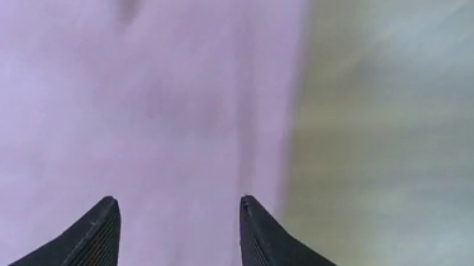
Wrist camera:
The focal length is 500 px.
TCP lateral offset to the pink cloth at column 43, row 24: Left by 7.3 cm.
jaw tips to the pink cloth at column 43, row 24 forward along the tool axis: 13.2 cm.
